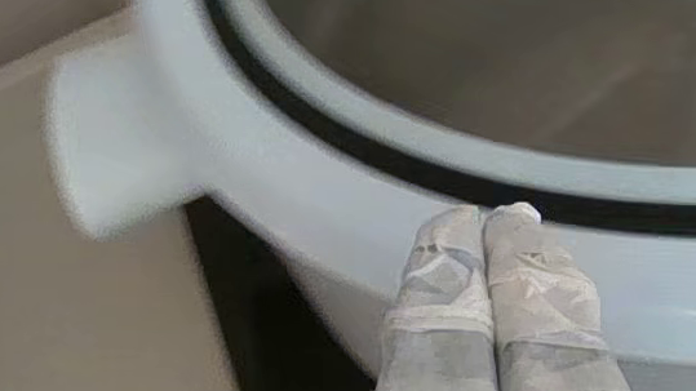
Let me know the depth of the spot at column 182, row 349. The spot at column 182, row 349 sits about 0.315 meters away.
Looking at this photo, what's the depth of the spot at column 301, row 127? 0.188 meters or so.
Would you say the spot at column 283, row 76 lies more than 0.13 meters from where the camera is? Yes
Out of the spot at column 8, row 48 and the spot at column 248, row 376, which is closer in? Pretty sure it's the spot at column 248, row 376.
Between the spot at column 486, row 165 and the spot at column 72, row 354, what's closest to the camera? Looks like the spot at column 486, row 165.
